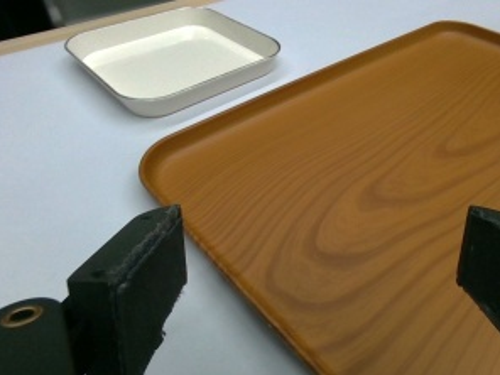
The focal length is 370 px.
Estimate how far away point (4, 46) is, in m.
0.352
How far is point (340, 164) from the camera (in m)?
0.247
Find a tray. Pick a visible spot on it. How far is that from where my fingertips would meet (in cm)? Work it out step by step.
Where the fingertips would meet: at (321, 227), depth ≈ 11.4 cm
Tray: at (168, 58), depth ≈ 35.2 cm
Ahead = object depth - fingertip depth = 35.2 - 11.4 = 23.8 cm
Right of the fingertips ≈ -12.8 cm
Down from the fingertips ≈ -14.7 cm
Straight-line distance = √(ahead² + right² + down²) = √(23.8² + (-12.8)² + (-14.7)²) = 30.8 cm
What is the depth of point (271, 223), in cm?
21.0
